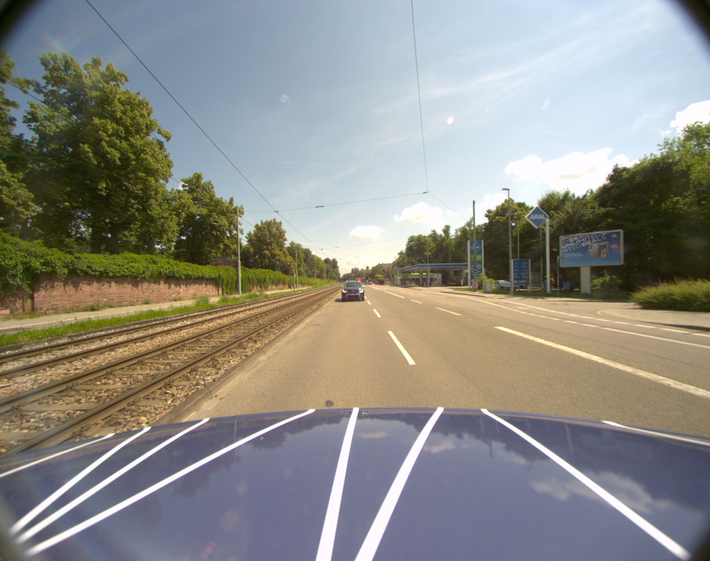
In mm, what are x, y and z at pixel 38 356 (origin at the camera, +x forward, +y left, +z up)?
(6035, 7686, -1761)

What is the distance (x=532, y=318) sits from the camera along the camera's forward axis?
10.3 m

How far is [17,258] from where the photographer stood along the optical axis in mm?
9969

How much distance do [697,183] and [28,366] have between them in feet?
125

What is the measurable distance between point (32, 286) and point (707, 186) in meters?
41.8

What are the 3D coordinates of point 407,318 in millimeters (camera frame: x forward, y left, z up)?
(10639, -2178, -1501)

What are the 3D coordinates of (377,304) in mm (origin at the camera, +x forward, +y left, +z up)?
(17555, -1468, -1472)

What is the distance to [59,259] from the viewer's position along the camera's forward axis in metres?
11.4

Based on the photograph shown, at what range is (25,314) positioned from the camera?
10568 millimetres

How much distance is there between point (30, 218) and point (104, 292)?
6.19 m

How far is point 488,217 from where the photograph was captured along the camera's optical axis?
48.2 m

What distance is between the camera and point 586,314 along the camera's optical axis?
39.8 ft

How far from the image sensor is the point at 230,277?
2746 cm

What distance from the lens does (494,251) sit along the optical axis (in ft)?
146

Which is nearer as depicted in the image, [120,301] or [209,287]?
[120,301]

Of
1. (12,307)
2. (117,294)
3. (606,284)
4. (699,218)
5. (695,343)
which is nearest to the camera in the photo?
(695,343)

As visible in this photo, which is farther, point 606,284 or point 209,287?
point 606,284

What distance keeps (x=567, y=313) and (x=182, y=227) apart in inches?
1456

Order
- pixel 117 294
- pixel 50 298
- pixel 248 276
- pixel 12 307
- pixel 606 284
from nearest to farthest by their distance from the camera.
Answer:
1. pixel 12 307
2. pixel 50 298
3. pixel 117 294
4. pixel 248 276
5. pixel 606 284

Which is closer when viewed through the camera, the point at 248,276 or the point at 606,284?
the point at 248,276

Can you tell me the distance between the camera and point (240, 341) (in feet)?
24.8

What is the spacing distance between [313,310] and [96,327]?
871 cm

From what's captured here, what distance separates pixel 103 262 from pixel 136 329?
316 inches
